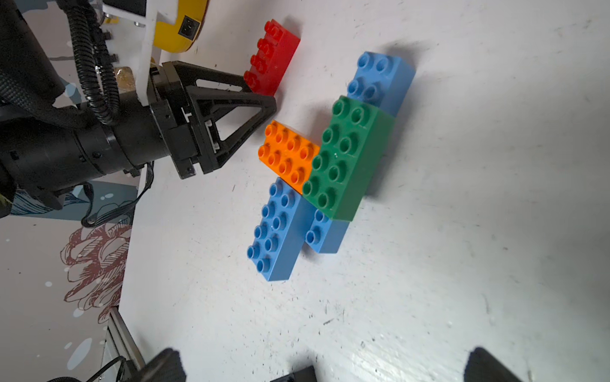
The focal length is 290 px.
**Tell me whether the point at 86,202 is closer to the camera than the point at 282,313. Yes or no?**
no

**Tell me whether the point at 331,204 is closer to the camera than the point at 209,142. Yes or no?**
yes

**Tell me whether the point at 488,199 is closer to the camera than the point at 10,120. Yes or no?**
yes

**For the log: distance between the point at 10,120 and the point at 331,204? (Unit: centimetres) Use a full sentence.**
The point at 331,204 lies at a distance from the point at 10,120 of about 24.4 centimeters.

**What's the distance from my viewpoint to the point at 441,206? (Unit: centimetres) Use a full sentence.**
Seen from the camera, the point at 441,206 lies at a depth of 15.7 centimeters.

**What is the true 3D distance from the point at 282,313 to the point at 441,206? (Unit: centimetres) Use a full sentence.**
A string stretched from the point at 282,313 to the point at 441,206 would measure 15.8 centimeters.

